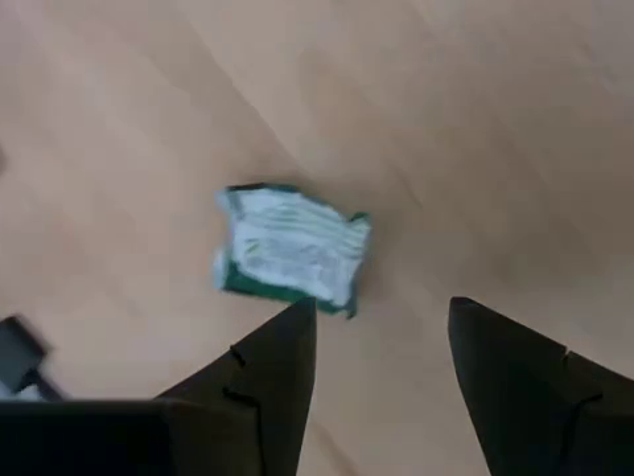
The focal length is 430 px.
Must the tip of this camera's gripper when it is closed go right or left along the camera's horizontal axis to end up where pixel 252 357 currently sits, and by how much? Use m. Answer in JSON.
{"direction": "left", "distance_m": 0.027}

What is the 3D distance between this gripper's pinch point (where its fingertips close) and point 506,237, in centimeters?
3.8

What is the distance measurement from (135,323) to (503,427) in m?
0.160

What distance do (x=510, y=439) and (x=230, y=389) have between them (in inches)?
1.98

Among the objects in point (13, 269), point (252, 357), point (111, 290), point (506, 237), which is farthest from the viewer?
point (13, 269)

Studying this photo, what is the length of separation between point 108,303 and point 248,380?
152 millimetres

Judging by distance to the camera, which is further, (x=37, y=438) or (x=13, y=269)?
(x=13, y=269)

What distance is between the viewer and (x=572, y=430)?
0.056 metres

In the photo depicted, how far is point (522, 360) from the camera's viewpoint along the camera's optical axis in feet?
0.226

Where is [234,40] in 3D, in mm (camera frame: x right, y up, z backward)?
(-23, 56, -123)

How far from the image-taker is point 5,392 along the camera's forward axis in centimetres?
25.6

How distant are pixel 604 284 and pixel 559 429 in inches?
2.34

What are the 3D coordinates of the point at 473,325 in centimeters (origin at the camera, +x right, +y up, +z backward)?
(3.3, -1.8, -8.8)

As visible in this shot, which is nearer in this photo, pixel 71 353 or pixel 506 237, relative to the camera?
pixel 506 237

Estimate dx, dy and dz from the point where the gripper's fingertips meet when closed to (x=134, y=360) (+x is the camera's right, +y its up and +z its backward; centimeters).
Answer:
(-10.1, -3.7, -9.2)

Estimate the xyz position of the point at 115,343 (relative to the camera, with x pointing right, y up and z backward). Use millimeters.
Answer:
(-93, -48, -201)

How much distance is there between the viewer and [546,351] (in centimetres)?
7.2

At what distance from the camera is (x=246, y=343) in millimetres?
77

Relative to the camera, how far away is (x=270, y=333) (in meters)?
0.081

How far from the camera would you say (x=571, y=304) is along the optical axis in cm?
10.7

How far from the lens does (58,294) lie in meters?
0.207

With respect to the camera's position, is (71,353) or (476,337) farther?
(71,353)

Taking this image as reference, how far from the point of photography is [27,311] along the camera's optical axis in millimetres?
225

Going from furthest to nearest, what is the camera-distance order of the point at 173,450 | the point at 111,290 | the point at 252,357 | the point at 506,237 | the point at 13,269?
the point at 13,269
the point at 111,290
the point at 506,237
the point at 252,357
the point at 173,450

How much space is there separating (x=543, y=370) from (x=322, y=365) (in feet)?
0.318

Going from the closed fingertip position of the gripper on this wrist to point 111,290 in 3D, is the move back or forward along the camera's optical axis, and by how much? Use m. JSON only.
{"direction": "forward", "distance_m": 0.079}
